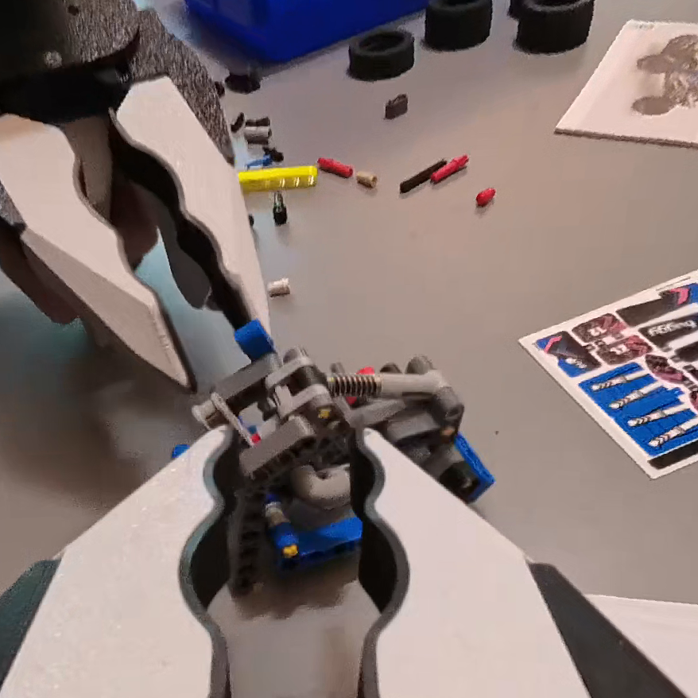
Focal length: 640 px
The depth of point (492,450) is 0.228 m.
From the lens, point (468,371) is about 0.259 m away.
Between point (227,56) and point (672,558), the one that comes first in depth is point (672,558).
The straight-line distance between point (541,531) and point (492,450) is 0.036 m.
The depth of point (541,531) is 0.201 m.
